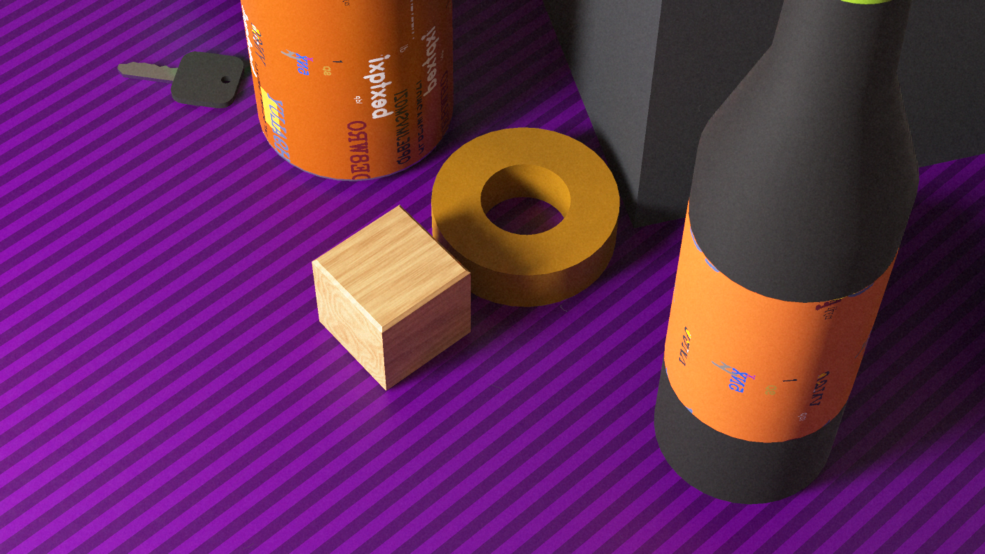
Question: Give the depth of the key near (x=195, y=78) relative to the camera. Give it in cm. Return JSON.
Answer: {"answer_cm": 66.5}

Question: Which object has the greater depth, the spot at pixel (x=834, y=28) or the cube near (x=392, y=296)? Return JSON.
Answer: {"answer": "cube near (x=392, y=296)"}

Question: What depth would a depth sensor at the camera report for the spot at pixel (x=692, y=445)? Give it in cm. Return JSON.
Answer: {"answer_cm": 54.8}

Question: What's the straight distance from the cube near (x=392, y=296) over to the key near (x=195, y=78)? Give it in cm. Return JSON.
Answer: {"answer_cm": 15.5}

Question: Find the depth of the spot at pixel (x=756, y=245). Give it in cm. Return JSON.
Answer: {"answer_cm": 45.5}

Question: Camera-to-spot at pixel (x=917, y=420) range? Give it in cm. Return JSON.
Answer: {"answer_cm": 58.1}

